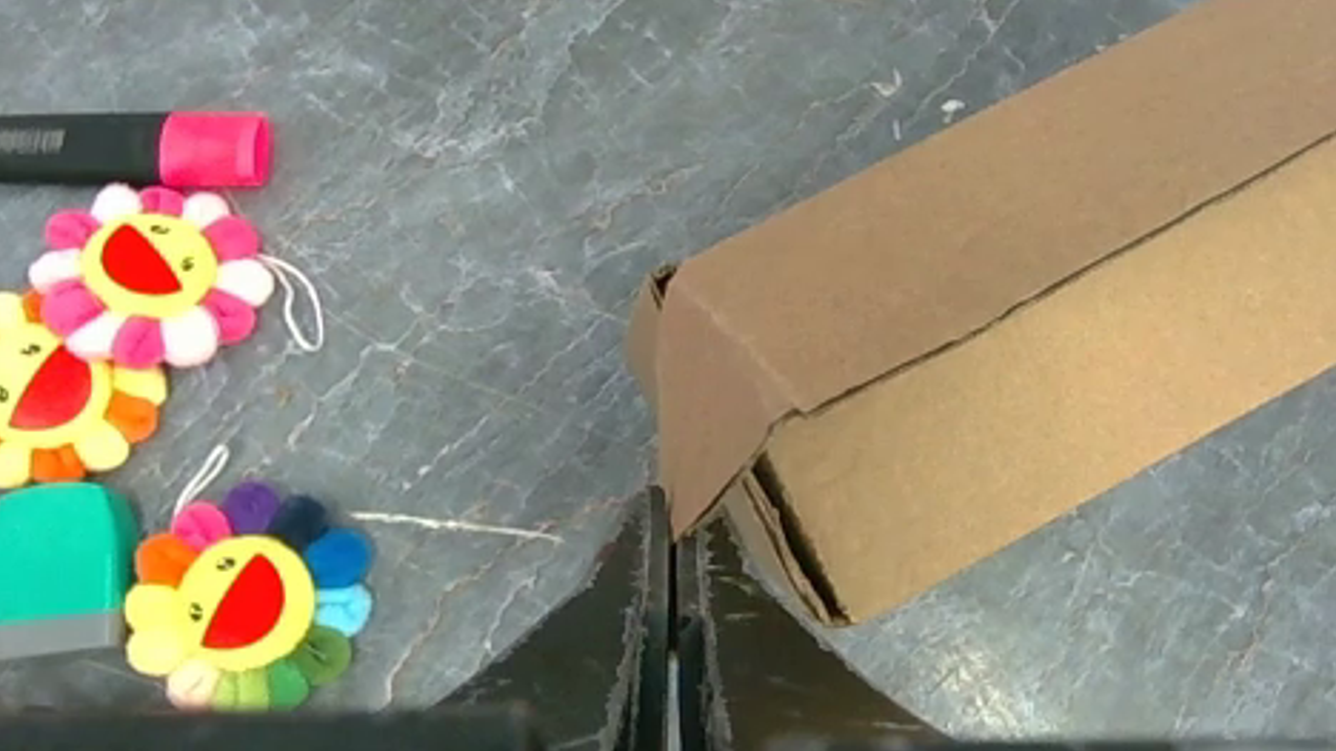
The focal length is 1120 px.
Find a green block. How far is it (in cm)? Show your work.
Pixel: (55, 552)
Endpoints: (54, 486), (54, 652)
Apparent size = 652 - 486 = 166 px
Real size ≈ 5.0 cm
Distance from the camera = focal length × real size / apparent size = 1120 × 5.0 / 166 = 33.7 cm
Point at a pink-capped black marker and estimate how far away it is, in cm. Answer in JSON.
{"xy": [49, 147], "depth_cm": 38.0}
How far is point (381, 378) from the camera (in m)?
0.372
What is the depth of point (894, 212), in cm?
17.2
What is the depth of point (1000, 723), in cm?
34.3
